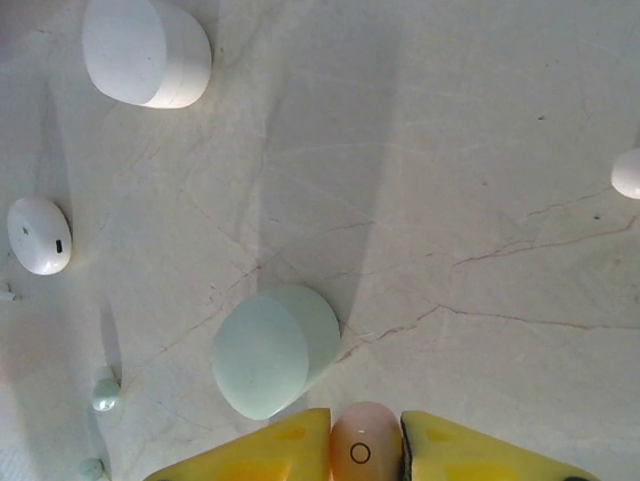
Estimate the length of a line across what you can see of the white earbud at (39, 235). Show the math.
Actual size ≈ 4.8 cm
Endpoints: (35, 197), (44, 274)
Apparent size = √((44 − 35)² + (274 − 197)²) = 78 px
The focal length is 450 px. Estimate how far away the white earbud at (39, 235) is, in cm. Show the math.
Distance from the camera = focal length × actual size / apparent size = 450 × 4.8 / 78 = 27.7 cm
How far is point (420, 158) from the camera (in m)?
0.14
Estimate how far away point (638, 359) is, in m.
0.12
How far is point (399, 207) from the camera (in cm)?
14.9
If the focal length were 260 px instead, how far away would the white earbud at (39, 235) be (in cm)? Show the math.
Distance from the camera = focal length × actual size / apparent size = 260 × 4.8 / 78 = 16.0 cm
